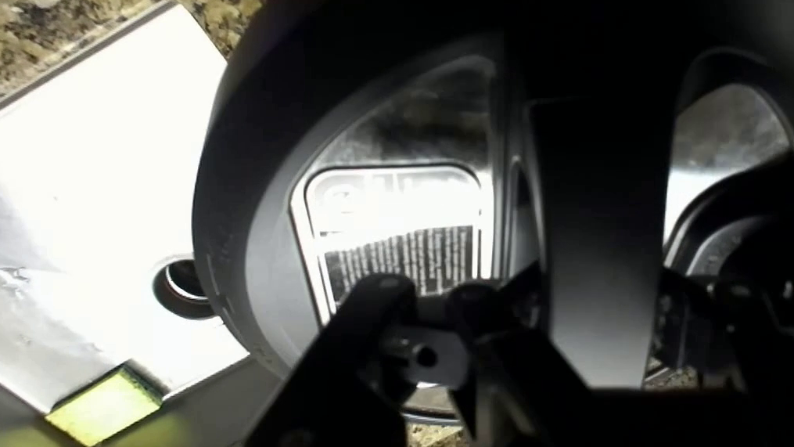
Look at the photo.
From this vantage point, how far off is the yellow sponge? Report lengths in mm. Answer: 726
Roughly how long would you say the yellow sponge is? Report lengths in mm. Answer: 128
